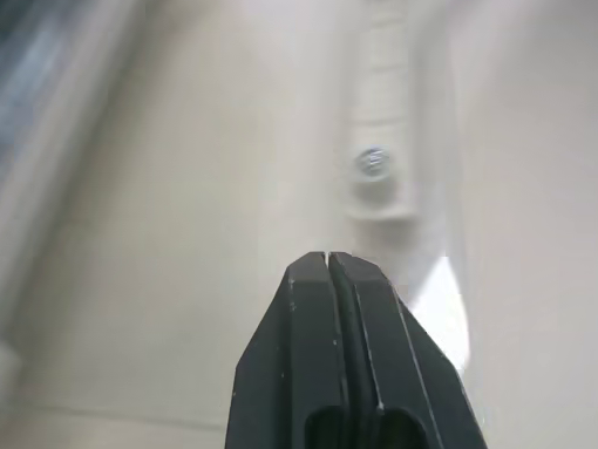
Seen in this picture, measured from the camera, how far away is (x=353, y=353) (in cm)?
6.5

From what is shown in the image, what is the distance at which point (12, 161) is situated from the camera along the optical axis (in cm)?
16.6

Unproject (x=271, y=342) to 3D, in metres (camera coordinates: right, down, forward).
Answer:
(-0.004, 0.018, 0.069)

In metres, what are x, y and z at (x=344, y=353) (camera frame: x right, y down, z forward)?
(0.006, 0.019, 0.066)

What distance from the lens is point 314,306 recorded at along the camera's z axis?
71mm

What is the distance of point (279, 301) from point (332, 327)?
13 millimetres

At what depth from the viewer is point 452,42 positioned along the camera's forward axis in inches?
8.23

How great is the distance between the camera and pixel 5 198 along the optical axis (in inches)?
6.24

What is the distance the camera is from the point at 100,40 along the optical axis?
0.693 feet

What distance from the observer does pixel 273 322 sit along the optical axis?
2.87 inches

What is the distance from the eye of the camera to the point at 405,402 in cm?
5.7

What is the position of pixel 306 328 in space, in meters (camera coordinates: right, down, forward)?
(0.001, 0.015, 0.066)

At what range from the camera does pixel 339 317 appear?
0.234 feet
